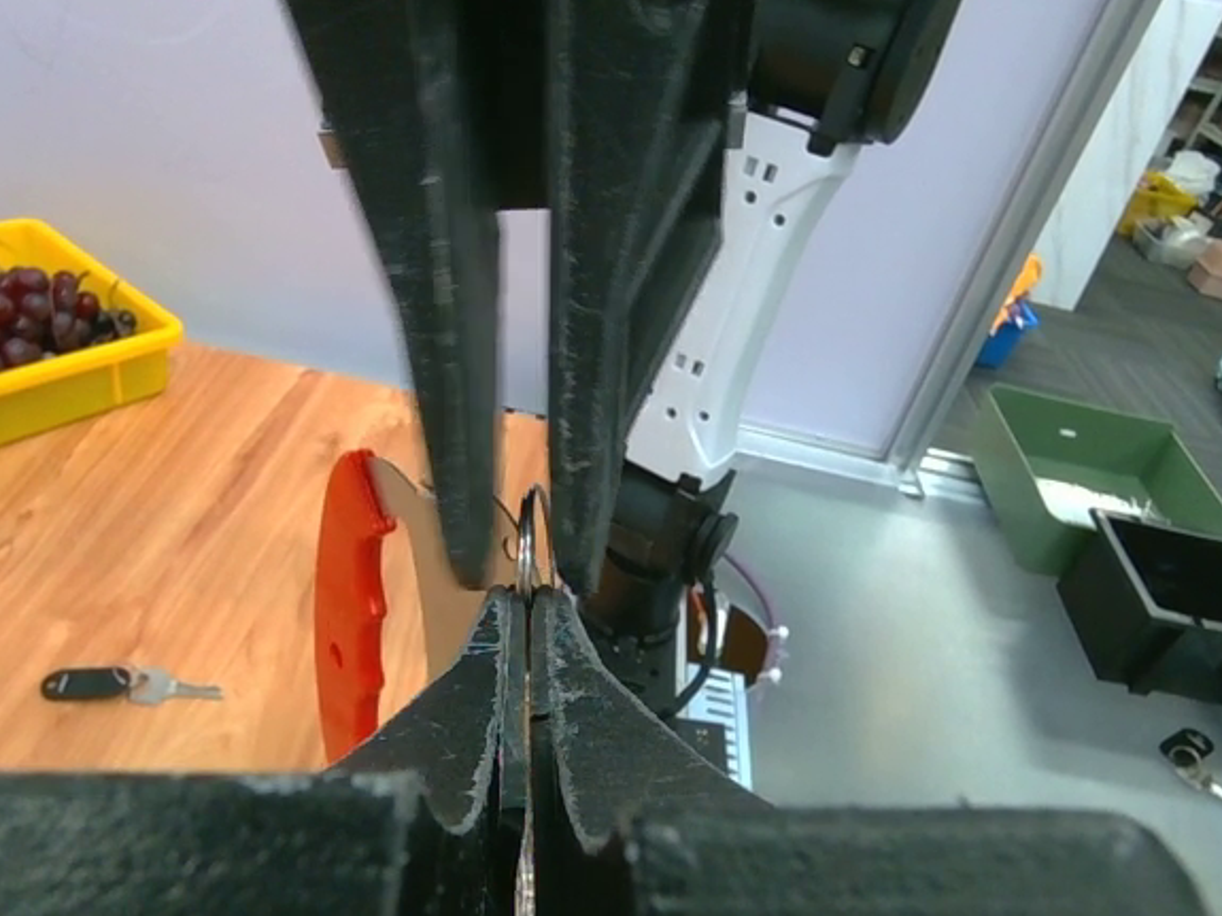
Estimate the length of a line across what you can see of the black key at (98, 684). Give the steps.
Physical span ≈ 5.0 cm
Edges: (41, 684), (132, 684)
Span in pixels = 132 - 41 = 91 px
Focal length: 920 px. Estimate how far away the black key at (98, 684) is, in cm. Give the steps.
Distance = focal length · physical span / span in pixels = 920 · 5.0 / 91 = 50.5 cm
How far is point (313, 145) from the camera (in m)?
0.78
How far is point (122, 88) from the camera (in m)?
0.78
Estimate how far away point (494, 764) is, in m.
0.08
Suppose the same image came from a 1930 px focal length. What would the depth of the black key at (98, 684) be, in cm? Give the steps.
Distance = focal length · physical span / span in pixels = 1930 · 5.0 / 91 = 106.0 cm
